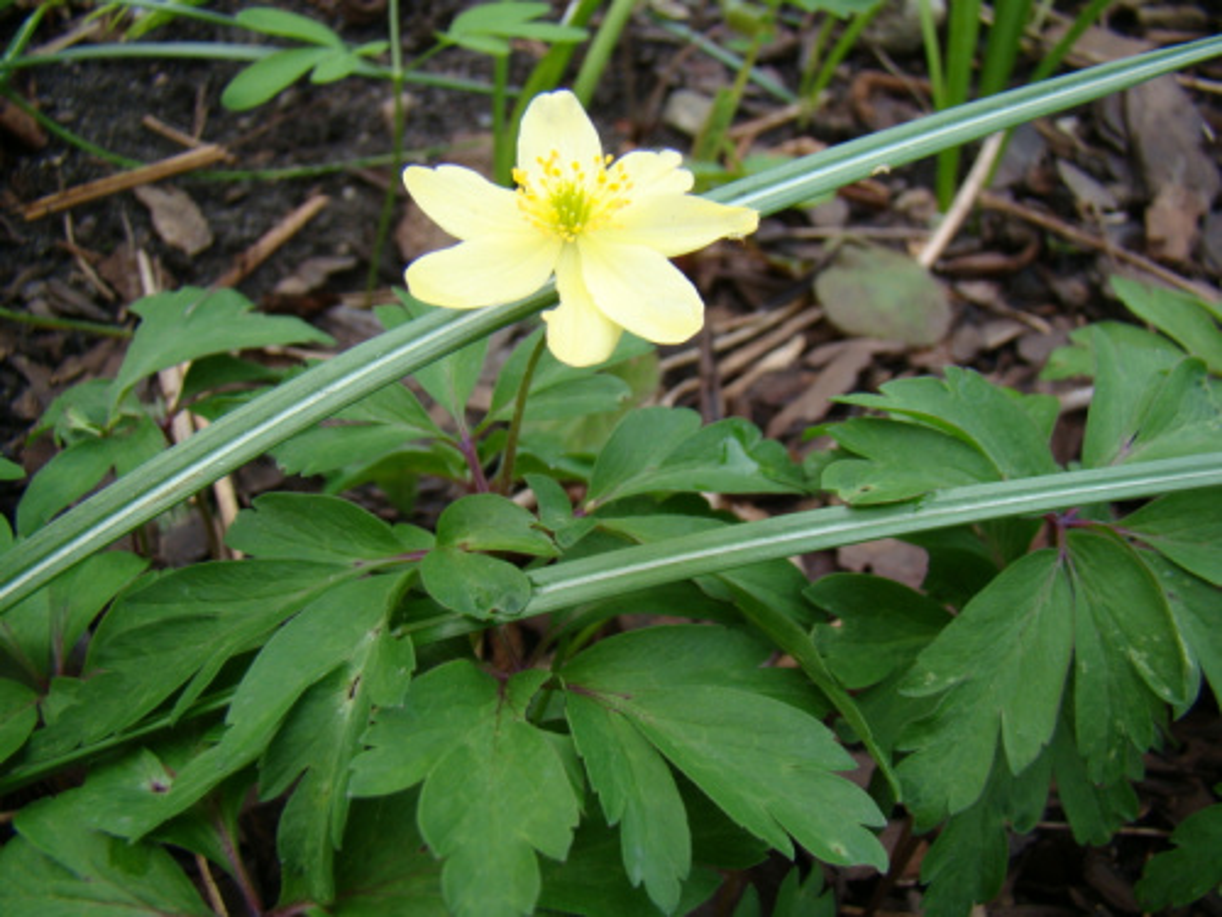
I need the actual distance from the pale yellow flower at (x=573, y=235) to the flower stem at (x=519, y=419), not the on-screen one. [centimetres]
2.0
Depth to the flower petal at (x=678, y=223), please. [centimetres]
13.6
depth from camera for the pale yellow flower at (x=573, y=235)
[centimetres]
13.7
